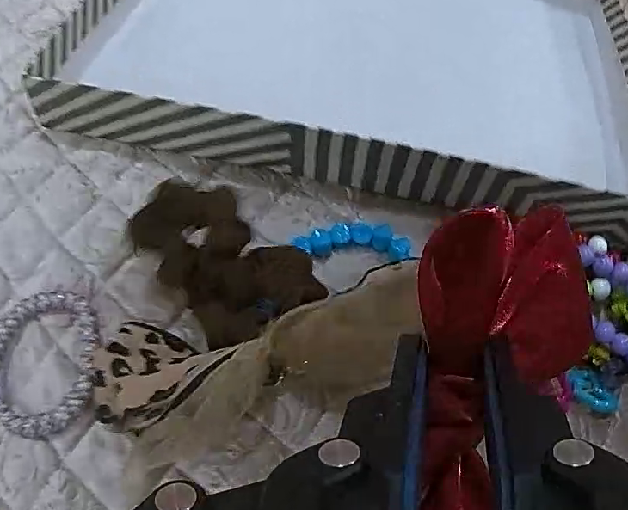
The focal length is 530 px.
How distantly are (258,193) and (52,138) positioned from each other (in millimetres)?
123

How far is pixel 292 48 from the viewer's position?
292 mm

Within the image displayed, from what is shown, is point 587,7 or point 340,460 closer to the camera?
point 340,460

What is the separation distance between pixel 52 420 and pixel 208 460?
0.06m

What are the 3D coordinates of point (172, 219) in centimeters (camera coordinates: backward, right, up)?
(-21.0, -5.8, 1.4)

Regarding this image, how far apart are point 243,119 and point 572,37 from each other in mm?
257

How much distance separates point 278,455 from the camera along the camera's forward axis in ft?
0.59

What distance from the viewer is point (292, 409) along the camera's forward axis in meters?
0.19

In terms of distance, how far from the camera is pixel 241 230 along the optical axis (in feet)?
0.68

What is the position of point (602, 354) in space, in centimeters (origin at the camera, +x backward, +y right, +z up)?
(-18.5, 11.2, -4.2)

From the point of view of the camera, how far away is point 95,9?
0.27 metres

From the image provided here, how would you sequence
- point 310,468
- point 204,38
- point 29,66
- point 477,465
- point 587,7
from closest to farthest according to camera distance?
1. point 310,468
2. point 477,465
3. point 29,66
4. point 204,38
5. point 587,7

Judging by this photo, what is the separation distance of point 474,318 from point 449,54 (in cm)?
23.5

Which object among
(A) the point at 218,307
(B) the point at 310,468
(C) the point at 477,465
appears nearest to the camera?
(B) the point at 310,468

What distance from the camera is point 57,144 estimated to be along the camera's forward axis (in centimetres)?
25.5

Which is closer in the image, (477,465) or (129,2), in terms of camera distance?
(477,465)

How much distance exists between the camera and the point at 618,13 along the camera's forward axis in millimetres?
293

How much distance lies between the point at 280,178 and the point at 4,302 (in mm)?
143

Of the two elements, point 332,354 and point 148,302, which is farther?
point 148,302

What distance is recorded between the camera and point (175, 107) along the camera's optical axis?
0.720 feet

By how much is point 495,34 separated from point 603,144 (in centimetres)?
10.7

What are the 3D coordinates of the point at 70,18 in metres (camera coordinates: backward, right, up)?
(-0.249, -0.142, 0.123)

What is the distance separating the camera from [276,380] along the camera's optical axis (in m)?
0.19
